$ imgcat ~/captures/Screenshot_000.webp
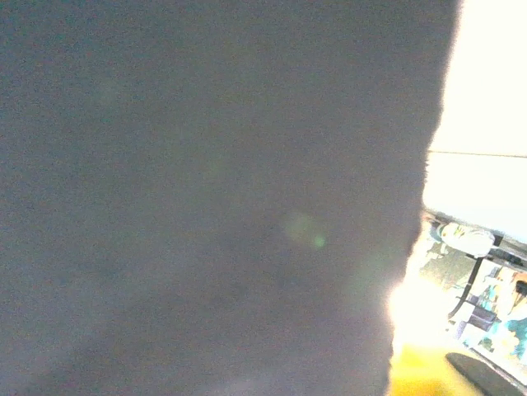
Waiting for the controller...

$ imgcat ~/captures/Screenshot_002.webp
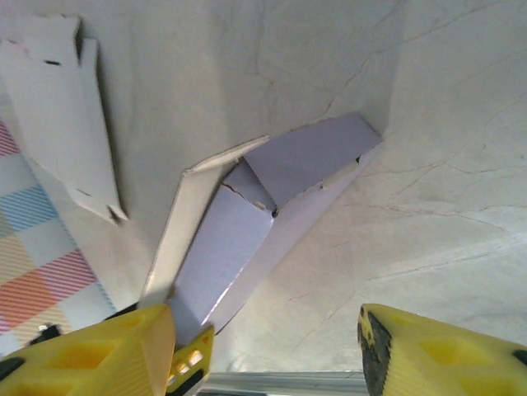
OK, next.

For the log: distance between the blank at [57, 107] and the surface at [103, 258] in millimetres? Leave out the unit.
295
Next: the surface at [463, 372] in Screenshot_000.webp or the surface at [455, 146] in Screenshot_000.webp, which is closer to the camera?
surface at [463, 372] in Screenshot_000.webp
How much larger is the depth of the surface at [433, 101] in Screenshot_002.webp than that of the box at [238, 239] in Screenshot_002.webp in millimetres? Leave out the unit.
51
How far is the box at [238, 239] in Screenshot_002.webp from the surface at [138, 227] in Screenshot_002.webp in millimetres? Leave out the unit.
389
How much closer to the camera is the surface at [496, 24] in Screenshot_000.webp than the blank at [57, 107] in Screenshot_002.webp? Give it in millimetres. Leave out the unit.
372
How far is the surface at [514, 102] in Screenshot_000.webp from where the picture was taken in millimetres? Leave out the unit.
158
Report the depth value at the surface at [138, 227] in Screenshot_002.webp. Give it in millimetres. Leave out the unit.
497
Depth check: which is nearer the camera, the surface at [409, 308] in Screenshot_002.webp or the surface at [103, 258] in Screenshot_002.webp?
surface at [409, 308] in Screenshot_002.webp
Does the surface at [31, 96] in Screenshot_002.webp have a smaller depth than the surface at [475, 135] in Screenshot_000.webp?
no
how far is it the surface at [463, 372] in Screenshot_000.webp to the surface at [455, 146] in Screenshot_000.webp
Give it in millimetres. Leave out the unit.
247
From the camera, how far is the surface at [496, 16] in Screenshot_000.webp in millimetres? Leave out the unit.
108
